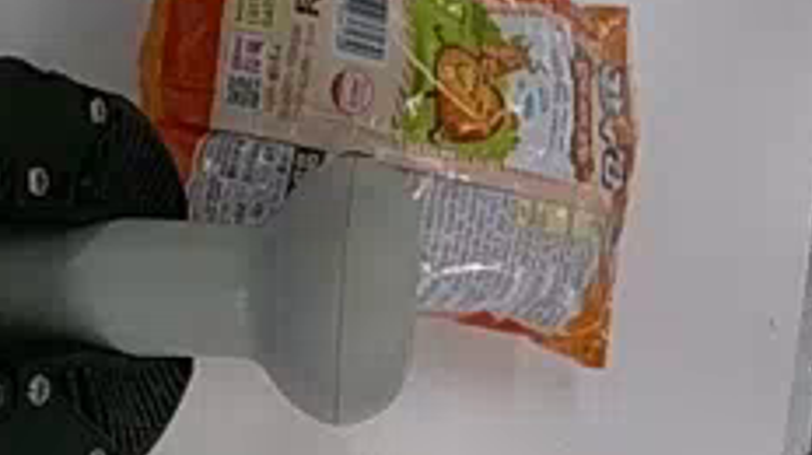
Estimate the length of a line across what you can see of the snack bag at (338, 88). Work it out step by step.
True span ≈ 20.5 cm
Opposite edges: (156, 19), (624, 197)
Apparent span = √((624 − 156)² + (197 − 19)²) = 501 px
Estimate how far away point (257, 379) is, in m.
0.310
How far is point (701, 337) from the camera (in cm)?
46.7
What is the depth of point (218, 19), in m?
0.244
